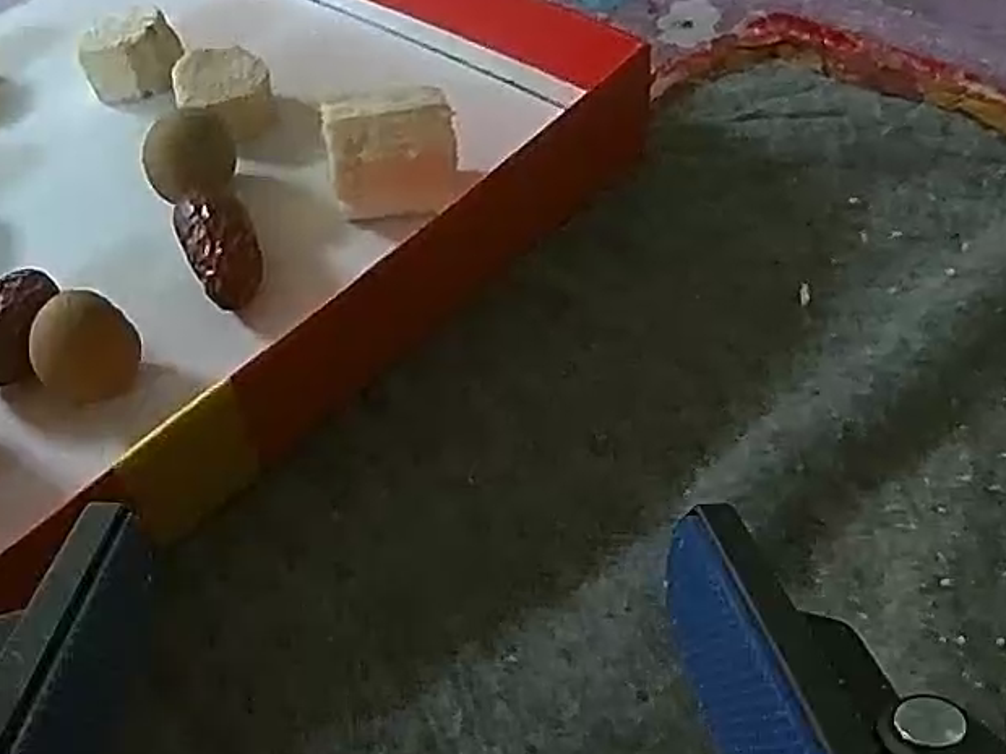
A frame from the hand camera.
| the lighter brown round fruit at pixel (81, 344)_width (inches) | 1 |
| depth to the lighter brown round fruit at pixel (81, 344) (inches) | 7 |
